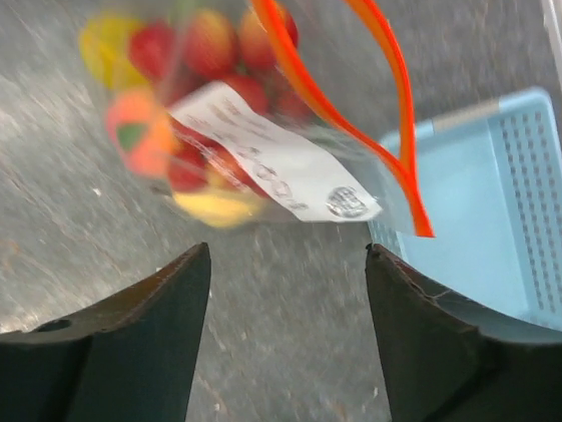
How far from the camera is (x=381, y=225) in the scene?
40.6 cm

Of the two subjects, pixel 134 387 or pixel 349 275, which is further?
pixel 349 275

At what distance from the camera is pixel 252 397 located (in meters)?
0.43

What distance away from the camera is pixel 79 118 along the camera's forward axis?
367mm

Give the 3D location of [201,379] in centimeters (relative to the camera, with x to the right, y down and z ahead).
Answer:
(-8.3, 17.6, 41.3)

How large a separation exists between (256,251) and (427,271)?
210 mm

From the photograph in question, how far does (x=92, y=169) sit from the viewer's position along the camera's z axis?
37.3cm

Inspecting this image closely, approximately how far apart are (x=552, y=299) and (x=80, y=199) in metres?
0.55

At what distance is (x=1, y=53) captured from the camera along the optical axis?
0.35m

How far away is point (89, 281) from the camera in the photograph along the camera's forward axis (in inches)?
14.95

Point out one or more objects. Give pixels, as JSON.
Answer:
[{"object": "white label", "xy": [272, 162]}, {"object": "zipper", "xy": [413, 214]}]

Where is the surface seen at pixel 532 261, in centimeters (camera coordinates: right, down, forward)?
(31.6, 6.3, 47.9)

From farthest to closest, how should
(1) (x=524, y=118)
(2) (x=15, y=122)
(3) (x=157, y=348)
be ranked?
(1) (x=524, y=118)
(2) (x=15, y=122)
(3) (x=157, y=348)

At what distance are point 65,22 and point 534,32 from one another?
21.31 inches

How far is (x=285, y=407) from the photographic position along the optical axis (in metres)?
0.44

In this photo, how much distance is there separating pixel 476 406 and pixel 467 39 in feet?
1.65

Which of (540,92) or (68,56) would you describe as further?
(540,92)

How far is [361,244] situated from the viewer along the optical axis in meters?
0.45
